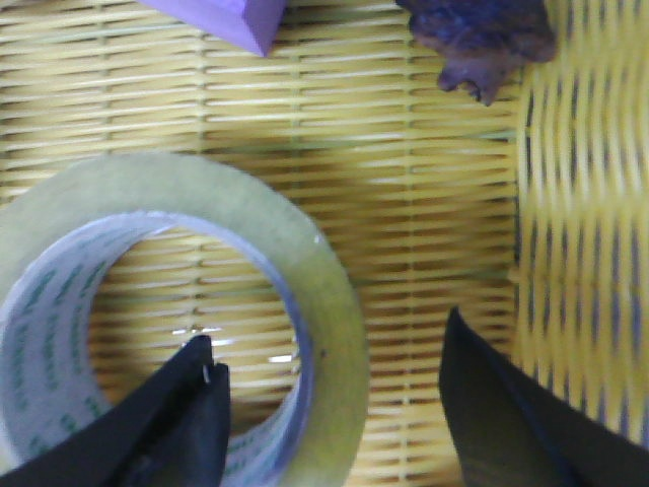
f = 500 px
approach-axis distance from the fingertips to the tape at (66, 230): 1.8 cm.
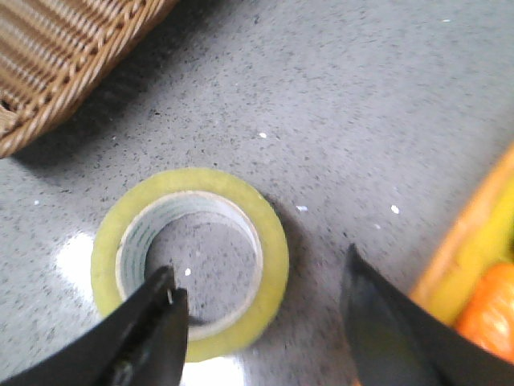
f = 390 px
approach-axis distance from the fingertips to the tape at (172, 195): 11.7 cm.
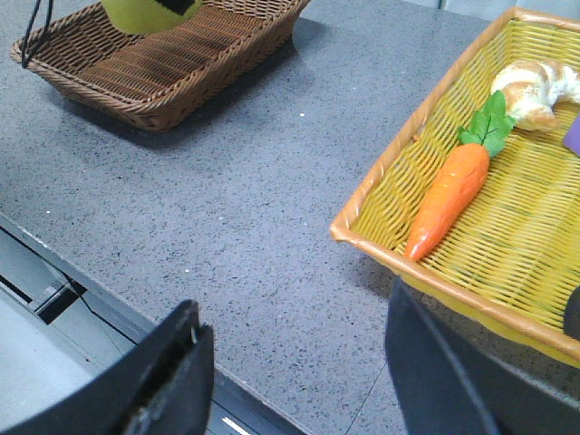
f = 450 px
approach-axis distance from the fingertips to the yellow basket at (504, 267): 22.6 cm.
